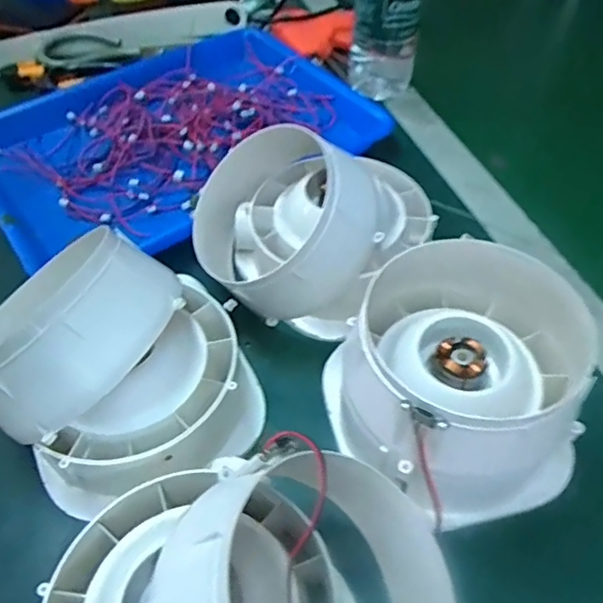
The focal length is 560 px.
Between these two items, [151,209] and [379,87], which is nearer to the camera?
[151,209]

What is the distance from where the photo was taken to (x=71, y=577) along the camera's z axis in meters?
0.25

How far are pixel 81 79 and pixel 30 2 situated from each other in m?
0.27

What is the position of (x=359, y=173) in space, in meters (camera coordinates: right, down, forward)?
(0.038, -0.083, 0.363)

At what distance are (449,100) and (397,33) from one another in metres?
0.60

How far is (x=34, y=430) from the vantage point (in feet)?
0.93

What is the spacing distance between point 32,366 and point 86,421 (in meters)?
0.04

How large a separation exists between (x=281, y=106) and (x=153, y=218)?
7.16 inches

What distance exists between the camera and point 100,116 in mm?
552

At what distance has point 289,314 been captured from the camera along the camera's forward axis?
1.201 ft

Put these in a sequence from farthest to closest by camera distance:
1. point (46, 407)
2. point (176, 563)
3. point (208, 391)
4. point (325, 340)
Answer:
point (325, 340) → point (208, 391) → point (46, 407) → point (176, 563)

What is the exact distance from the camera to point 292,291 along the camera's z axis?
1.143ft

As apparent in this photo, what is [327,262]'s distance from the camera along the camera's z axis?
1.138 ft

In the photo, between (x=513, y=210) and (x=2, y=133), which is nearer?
(x=513, y=210)

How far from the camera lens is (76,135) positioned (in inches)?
21.16

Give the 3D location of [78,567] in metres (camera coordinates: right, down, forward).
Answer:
(-0.103, 0.123, 0.254)

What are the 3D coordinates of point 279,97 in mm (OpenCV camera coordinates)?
(-22, -206, 570)

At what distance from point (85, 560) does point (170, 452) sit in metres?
0.06

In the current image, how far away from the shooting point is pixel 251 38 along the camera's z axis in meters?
0.61

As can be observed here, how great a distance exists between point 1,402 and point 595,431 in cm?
34.0

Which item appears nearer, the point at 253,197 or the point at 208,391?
the point at 208,391

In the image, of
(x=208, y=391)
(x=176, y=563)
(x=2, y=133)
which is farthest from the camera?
(x=2, y=133)

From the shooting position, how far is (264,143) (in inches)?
15.80
